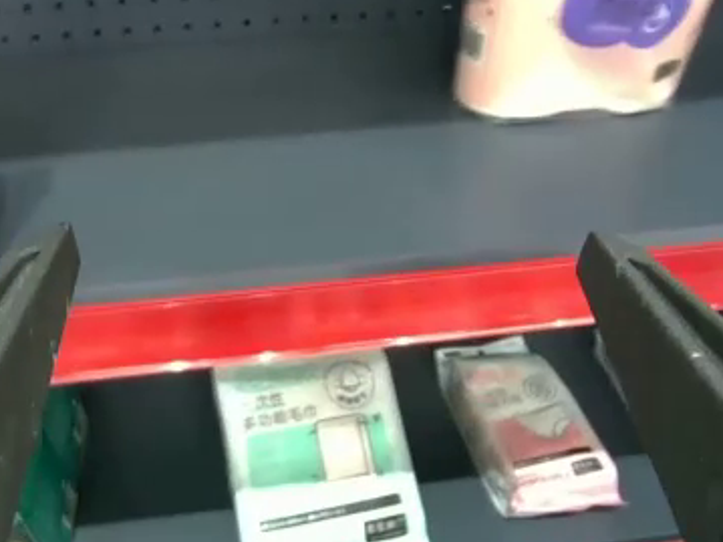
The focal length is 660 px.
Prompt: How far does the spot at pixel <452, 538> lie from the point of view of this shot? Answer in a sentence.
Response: I'd say 26.6 inches.

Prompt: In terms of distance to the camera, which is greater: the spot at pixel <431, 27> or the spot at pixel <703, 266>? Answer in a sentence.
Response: The spot at pixel <431, 27> is further.

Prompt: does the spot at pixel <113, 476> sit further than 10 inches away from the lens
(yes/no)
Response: yes

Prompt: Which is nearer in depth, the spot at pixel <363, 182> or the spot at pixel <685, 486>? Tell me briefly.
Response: The spot at pixel <685, 486>, by the look of it.

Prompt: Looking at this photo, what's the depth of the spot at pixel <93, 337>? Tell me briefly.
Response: Around 12.7 inches.

